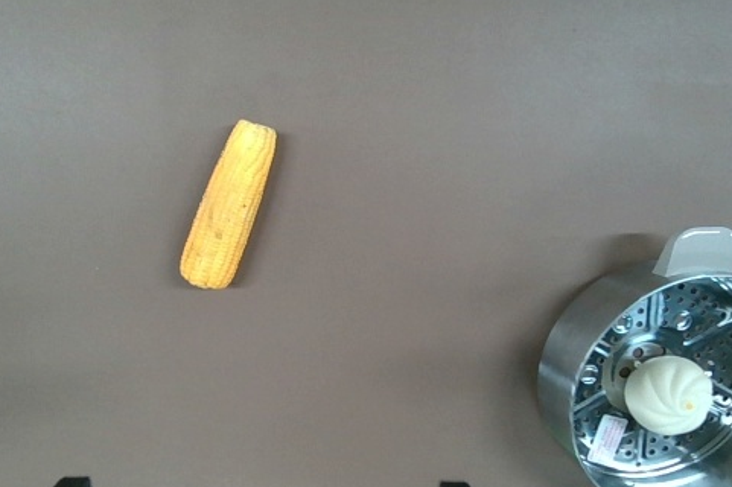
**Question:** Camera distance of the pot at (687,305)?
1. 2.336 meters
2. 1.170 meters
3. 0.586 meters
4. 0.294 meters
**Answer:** 3

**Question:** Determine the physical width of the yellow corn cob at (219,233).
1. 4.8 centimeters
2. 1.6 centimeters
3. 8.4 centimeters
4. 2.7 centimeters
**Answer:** 1

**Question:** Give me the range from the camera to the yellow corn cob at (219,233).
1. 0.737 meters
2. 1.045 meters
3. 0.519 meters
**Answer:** 3

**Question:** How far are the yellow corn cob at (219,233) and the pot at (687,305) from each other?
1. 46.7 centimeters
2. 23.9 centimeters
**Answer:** 1

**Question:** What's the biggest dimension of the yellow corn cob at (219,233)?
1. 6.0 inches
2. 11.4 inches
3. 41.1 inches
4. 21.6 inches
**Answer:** 1

